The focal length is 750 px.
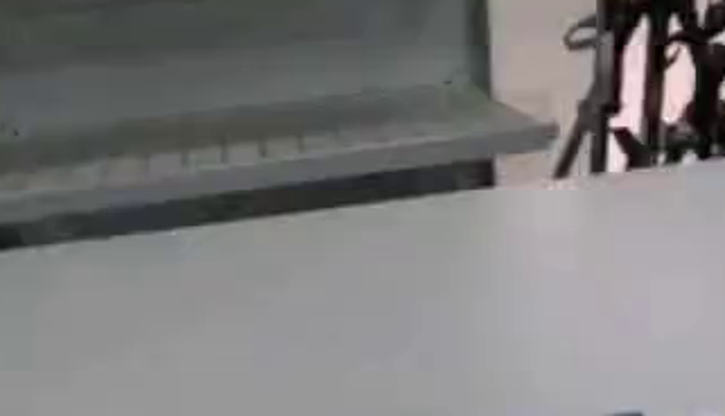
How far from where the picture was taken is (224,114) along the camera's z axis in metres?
1.35

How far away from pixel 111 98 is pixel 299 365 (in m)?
1.06

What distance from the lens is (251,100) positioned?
4.527 feet

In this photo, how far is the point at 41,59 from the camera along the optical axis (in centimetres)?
128.9

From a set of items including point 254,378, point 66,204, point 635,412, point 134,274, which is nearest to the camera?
point 635,412

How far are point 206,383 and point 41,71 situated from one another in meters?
1.08

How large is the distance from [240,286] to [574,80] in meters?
1.16

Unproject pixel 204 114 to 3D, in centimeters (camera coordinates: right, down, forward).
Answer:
(-28.7, -16.6, 135.7)

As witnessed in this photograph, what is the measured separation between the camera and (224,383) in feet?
1.22

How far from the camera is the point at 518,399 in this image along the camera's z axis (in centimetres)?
33.9

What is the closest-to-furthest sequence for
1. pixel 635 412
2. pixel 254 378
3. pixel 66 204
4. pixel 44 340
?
pixel 635 412 → pixel 254 378 → pixel 44 340 → pixel 66 204

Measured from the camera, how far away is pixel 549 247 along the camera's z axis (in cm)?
51.6

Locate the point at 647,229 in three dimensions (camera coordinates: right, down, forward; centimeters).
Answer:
(19.9, 1.6, 53.5)

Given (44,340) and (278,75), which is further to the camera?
(278,75)

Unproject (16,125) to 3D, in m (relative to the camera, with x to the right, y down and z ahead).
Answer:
(-0.609, -0.144, 1.302)

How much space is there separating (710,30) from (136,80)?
0.93 m

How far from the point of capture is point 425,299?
1.481 ft

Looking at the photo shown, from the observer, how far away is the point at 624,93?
1.34 metres

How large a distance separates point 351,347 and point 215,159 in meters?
0.74

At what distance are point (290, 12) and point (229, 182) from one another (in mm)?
435

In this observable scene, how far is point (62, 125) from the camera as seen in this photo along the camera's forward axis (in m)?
1.32

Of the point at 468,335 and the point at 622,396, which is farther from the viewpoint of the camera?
the point at 468,335

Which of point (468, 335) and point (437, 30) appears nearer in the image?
point (468, 335)
